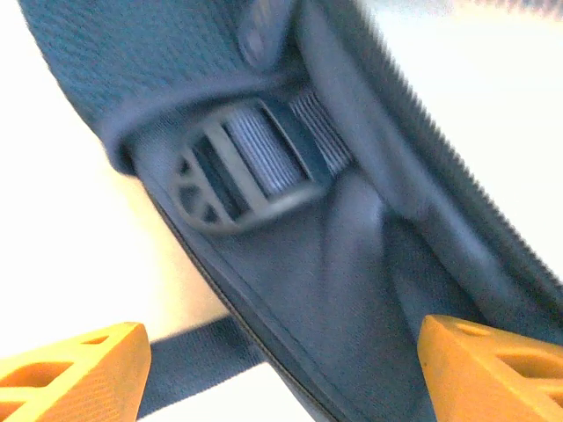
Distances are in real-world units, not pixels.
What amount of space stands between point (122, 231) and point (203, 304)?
0.142 ft

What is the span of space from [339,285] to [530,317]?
0.149 feet

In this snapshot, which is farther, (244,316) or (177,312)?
(177,312)

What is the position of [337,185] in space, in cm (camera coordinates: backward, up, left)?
(-9.9, 0.7, -1.7)

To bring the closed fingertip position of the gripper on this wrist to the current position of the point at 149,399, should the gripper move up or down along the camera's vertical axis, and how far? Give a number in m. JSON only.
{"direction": "down", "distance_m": 0.033}

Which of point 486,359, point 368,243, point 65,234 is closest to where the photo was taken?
point 486,359

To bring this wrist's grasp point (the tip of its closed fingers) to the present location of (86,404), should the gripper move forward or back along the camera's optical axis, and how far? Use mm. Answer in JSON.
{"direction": "back", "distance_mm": 28}

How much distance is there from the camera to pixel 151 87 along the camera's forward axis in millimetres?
98

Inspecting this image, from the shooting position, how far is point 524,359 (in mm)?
71

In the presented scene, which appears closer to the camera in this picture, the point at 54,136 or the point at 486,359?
the point at 486,359

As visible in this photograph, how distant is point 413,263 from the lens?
0.096 m

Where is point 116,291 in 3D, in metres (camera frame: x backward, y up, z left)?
(-0.130, -0.031, 0.061)

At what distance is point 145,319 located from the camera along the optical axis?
0.130 meters

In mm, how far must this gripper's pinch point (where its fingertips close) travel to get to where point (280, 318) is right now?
7

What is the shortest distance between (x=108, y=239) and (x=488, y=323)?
0.130m

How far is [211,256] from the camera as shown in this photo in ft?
0.328

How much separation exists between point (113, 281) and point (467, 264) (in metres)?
0.119

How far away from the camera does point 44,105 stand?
0.137 meters

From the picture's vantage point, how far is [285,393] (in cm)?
14.0

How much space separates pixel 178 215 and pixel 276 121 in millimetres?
40

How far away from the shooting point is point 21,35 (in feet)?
0.462

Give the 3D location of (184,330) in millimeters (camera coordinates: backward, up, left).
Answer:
(-133, -47, 37)

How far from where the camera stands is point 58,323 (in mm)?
121

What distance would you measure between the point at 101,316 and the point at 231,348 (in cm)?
5.0

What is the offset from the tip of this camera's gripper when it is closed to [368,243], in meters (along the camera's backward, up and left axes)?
(-0.003, 0.025, -0.025)

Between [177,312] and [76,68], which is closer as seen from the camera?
[76,68]

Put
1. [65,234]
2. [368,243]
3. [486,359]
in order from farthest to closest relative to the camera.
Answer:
[65,234], [368,243], [486,359]
